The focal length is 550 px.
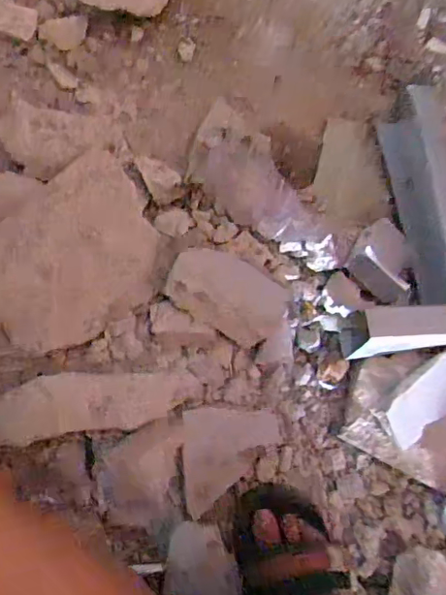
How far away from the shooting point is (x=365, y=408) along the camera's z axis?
1.969ft

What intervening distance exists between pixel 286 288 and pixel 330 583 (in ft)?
1.01

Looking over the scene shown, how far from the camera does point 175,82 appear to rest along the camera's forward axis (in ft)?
2.12

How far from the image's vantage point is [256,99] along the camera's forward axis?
659 mm

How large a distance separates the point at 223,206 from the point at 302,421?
10.09 inches

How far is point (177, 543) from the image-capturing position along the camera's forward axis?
564 millimetres

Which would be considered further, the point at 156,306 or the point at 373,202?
the point at 373,202

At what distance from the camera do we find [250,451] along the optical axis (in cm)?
60.5

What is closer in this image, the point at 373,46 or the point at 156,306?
the point at 156,306

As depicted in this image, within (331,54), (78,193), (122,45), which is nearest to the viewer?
(78,193)

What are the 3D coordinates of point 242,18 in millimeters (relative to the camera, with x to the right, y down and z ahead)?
(24, -338, 672)

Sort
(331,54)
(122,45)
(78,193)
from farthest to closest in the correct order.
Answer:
(331,54), (122,45), (78,193)

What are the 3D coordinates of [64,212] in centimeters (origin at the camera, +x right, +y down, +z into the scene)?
(-15.8, -8.5, 55.6)

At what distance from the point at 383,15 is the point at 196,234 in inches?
14.79

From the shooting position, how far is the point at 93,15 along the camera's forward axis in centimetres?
62.6

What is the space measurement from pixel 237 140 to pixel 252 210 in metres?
0.09

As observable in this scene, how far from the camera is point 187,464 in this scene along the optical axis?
0.58m

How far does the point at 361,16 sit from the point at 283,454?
0.54m

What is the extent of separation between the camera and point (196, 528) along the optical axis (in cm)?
57.1

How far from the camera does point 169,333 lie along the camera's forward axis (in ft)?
1.88

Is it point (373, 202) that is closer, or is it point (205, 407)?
point (205, 407)

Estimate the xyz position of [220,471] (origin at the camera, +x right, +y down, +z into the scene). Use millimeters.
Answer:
(-3, 186, 591)

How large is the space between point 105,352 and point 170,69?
337 mm
